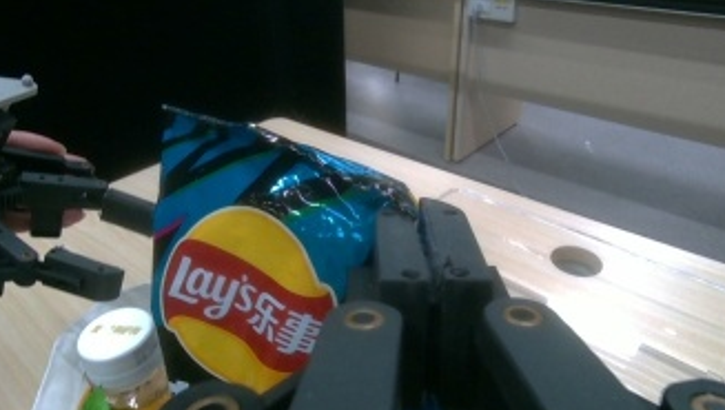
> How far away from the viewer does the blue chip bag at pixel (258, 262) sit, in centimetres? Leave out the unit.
12
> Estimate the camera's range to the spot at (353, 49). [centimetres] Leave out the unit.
208
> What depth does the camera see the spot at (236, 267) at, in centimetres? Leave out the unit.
12
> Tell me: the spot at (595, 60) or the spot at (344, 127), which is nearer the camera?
spot at (595, 60)
